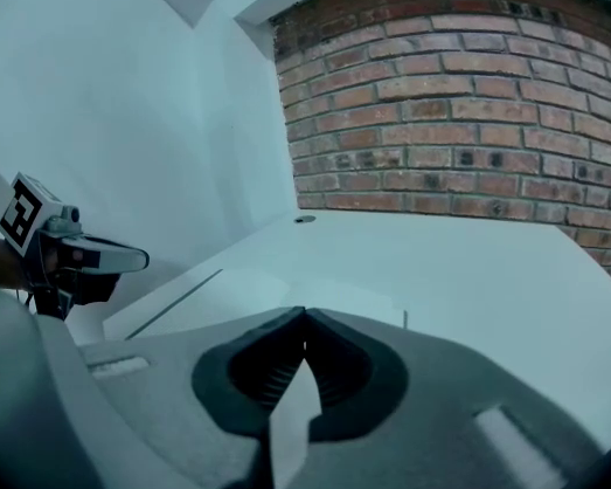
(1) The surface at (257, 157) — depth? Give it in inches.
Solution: 18.3 in
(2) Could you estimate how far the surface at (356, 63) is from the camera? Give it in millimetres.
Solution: 320 mm
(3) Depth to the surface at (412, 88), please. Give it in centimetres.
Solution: 29.3 cm
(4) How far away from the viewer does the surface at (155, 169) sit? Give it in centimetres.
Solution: 36.5 cm
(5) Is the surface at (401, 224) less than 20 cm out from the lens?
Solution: No
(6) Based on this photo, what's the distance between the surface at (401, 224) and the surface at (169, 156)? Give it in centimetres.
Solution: 65.2 cm
